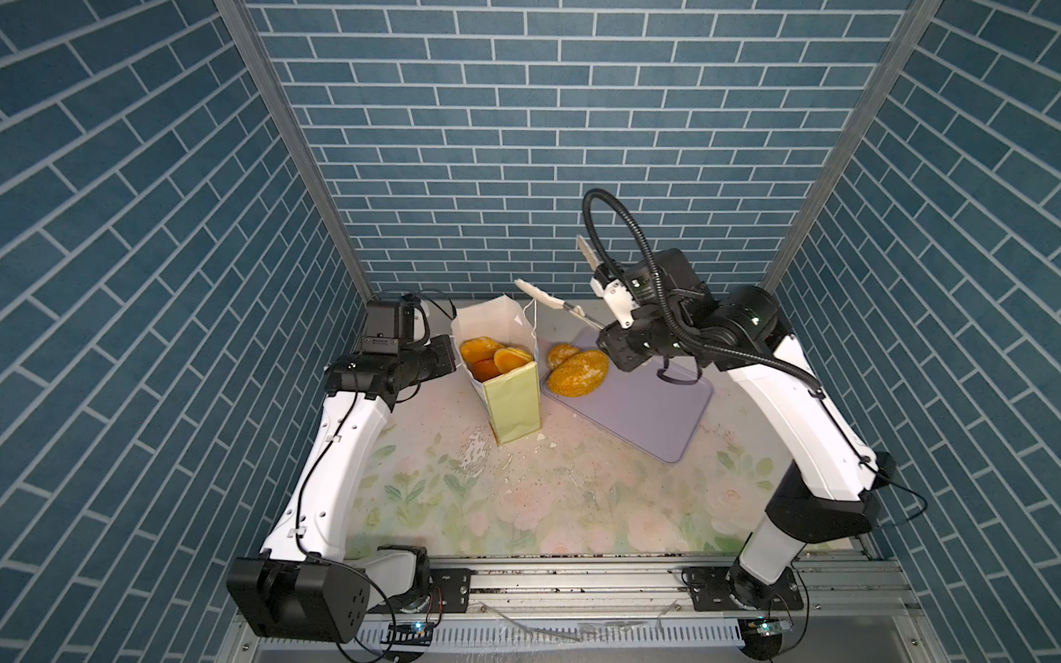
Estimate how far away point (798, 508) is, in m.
0.456
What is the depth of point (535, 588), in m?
0.768
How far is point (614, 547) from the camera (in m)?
0.807
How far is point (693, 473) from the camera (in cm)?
90.4
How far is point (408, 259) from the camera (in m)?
1.171
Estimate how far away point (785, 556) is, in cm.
56.4
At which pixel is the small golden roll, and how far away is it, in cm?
(557, 355), 104.4 cm
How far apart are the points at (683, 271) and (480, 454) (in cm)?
66.3
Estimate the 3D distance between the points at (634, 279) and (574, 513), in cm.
58.2
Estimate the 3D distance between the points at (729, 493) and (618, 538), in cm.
26.6
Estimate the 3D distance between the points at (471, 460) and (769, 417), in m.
0.666
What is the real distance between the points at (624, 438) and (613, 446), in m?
0.030
